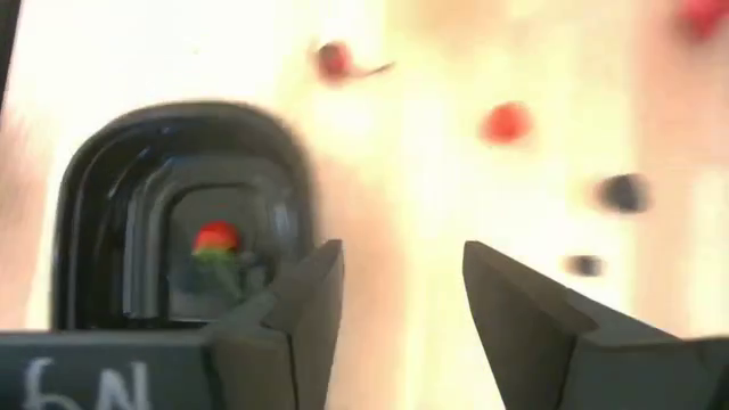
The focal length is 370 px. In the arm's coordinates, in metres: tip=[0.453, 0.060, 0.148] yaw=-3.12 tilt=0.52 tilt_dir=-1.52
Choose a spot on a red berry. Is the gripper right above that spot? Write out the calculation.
Red berry: at (507, 121)
Spot straight below the gripper: (383, 265)
Error right in the image ≈ 0.084 m
Error up in the image ≈ 0.097 m
Image right, in the arm's axes = (cos(yaw), sin(yaw)) = (cos(-3.12), sin(-3.12)) = (-1.000, -0.022)
Image up, in the arm's axes = (-sin(yaw), cos(yaw)) = (0.022, -1.000)
Move = error right × image right + error up × image up = 0.084 × (-1.000, -0.022) + 0.097 × (0.022, -1.000) = (-0.082, -0.099) m
Target = tip + move = (0.453, 0.060) + (-0.082, -0.099) = (0.371, -0.039) m
Distance to move = √((-0.082)² + (-0.099)²) = 0.129 m
Lined up (within 0.02 m)? 0.129 ≥ 0.02, so no
